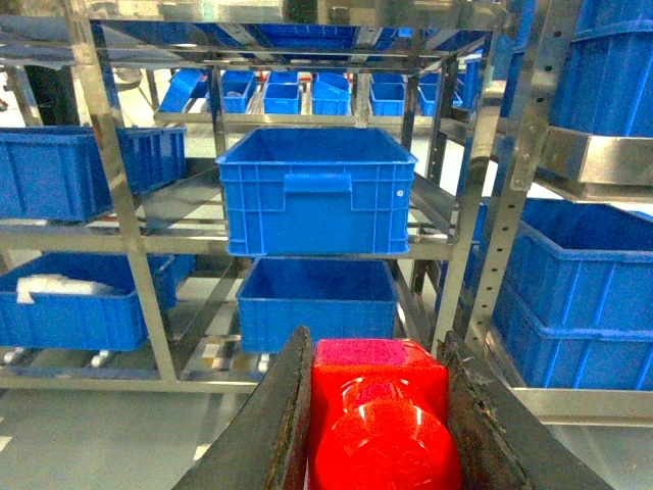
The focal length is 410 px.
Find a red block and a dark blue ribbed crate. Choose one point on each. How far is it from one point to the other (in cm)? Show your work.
Red block: pixel (380, 434), depth ≈ 7.4 cm
Dark blue ribbed crate: pixel (593, 359), depth ≈ 88.5 cm
Offset across the image ≈ 59.5 cm
Depth offset = 88.5 − 7.4 = 81.1 cm
Total distance = √(offset across the image² + depth offset²) = √(59.5² + 81.1²) = 100.6 cm
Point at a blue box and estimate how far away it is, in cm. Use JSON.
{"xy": [107, 322], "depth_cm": 109.4}
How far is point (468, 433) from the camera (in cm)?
7.8
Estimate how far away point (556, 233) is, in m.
1.259
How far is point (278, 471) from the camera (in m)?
0.064
